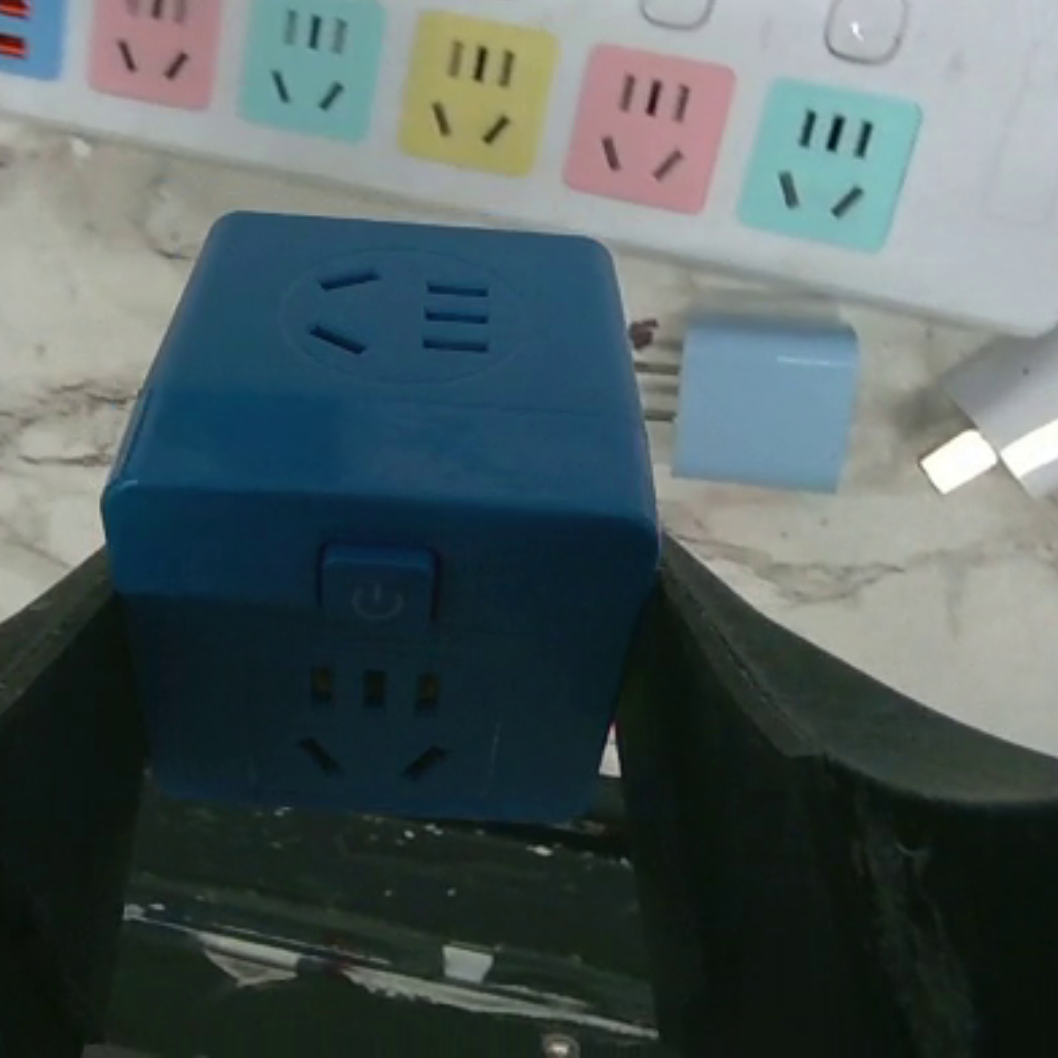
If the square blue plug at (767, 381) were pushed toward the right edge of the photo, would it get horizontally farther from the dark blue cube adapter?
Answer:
Yes.
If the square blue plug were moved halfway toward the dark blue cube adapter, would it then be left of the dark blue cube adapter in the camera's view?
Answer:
No.
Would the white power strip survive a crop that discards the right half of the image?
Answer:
No.
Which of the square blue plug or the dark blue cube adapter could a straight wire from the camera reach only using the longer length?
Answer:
The square blue plug.
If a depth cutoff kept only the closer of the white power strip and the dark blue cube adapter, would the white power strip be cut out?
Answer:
Yes.
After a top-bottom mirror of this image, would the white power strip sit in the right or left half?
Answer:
Right.
